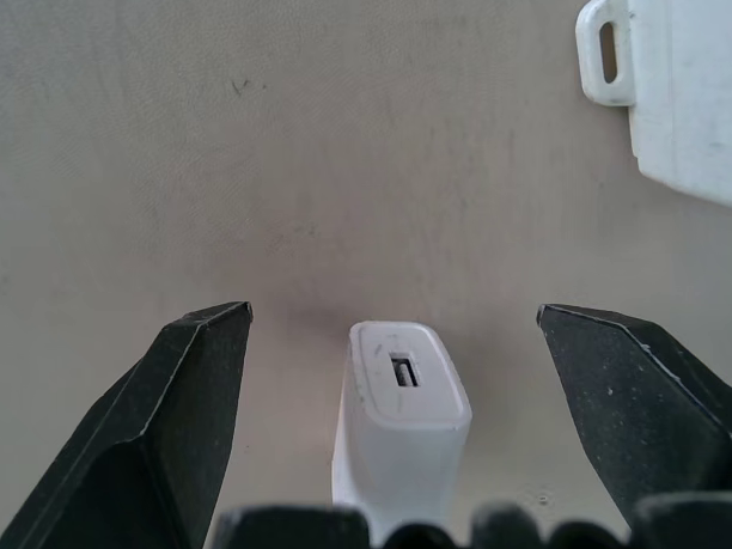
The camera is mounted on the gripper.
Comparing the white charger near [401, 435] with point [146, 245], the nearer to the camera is the white charger near [401, 435].
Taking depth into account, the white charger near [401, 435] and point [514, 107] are 76mm apart.
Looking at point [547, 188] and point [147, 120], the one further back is point [547, 188].
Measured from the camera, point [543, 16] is 99mm away.
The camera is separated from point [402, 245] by 119mm.
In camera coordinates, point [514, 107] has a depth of 108mm.
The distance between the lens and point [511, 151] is 113mm.
